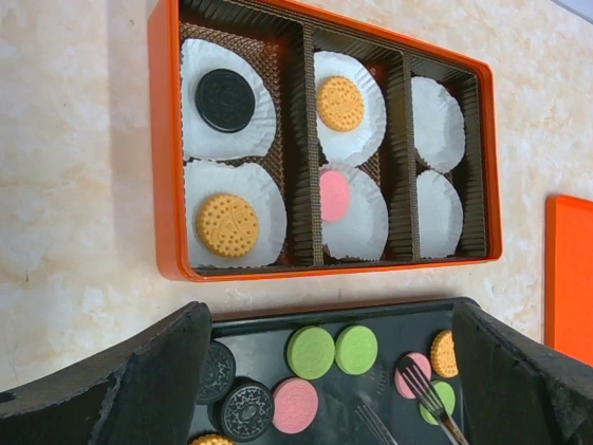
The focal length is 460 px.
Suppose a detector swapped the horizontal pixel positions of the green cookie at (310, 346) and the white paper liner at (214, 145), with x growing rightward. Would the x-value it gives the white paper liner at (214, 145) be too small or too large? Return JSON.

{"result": "too large"}

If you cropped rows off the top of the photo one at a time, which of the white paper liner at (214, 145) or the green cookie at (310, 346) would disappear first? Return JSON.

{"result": "the white paper liner"}

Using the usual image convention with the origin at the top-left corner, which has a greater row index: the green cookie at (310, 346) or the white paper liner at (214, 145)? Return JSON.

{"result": "the green cookie"}

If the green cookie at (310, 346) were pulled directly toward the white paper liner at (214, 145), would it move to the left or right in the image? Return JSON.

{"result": "left"}

